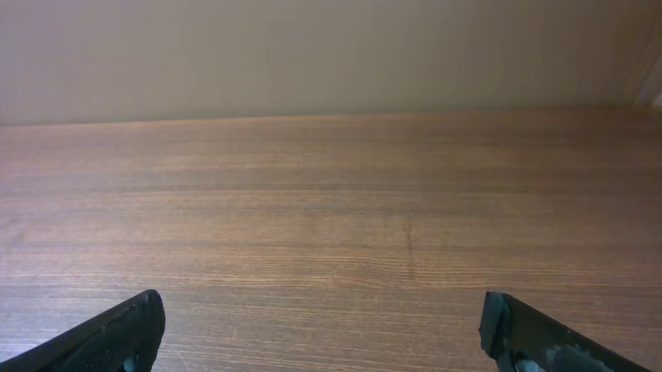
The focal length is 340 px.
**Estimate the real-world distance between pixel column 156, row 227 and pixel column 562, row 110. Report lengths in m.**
0.669 metres.

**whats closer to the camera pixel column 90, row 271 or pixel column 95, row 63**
Pixel column 90, row 271.

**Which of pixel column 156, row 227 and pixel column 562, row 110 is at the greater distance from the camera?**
Pixel column 562, row 110.

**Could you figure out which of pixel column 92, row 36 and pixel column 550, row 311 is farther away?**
Pixel column 92, row 36.

